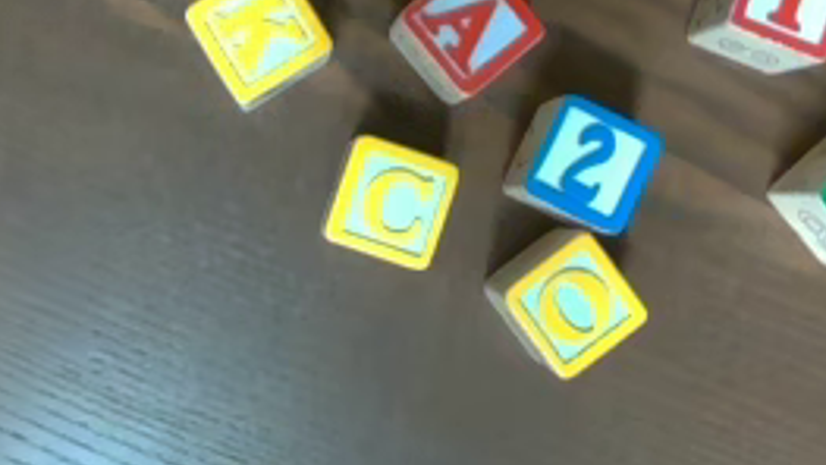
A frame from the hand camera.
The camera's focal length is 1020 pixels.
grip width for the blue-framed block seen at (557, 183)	30 mm
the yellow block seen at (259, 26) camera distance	274 mm
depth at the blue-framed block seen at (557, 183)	275 mm
